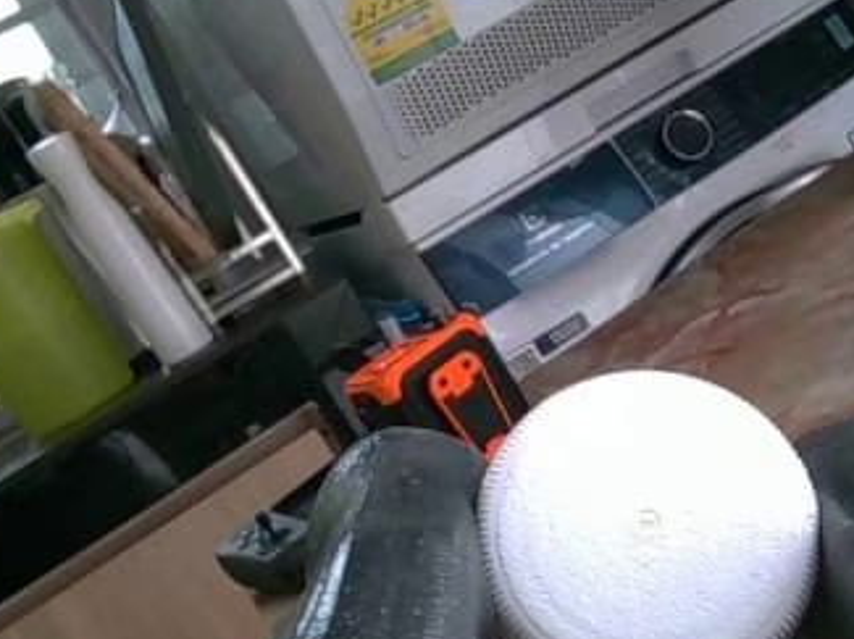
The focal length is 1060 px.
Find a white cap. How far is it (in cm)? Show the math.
Pixel: (645, 503)
Edges: (484, 554), (815, 554)
Span in the image = 815 - 484 = 331 px
Real span: about 2.7 cm
Distance = focal length * real span / span in the image = 1060 * 2.7 / 331 = 8.6 cm
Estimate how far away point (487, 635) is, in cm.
7.9
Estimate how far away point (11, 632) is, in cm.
87.4
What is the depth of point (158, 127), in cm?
99.2
